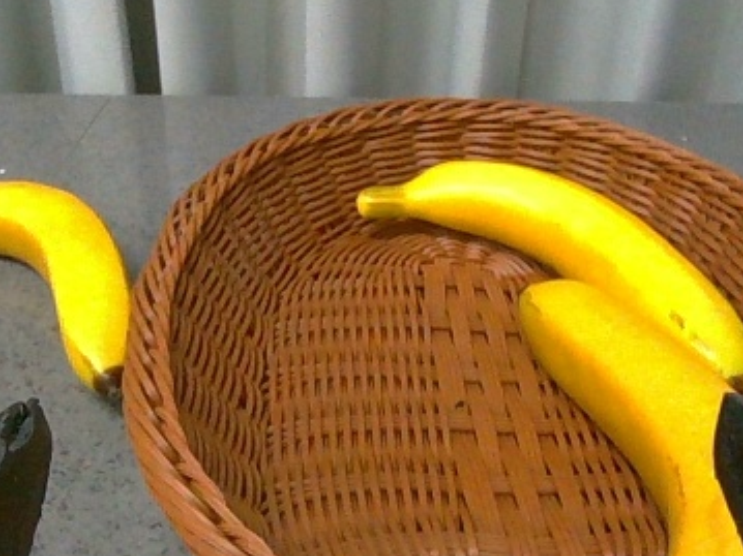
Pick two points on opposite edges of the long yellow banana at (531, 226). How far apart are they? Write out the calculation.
Real size ≈ 16.1 cm
Edge pixels: (417, 175), (740, 320)
Size in the image = √((740 - 417)² + (320 - 175)²) = 354 px
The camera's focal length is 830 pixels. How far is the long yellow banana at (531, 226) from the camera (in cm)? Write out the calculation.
Distance from the camera = focal length · real size / size in the image = 830 · 16.1 / 354 = 37.7 cm
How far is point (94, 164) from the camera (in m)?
0.54
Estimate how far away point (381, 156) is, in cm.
43.2
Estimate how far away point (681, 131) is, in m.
0.58
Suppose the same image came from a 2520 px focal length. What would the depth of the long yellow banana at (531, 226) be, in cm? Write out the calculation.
Distance from the camera = focal length · real size / size in the image = 2520 · 16.1 / 354 = 114.6 cm
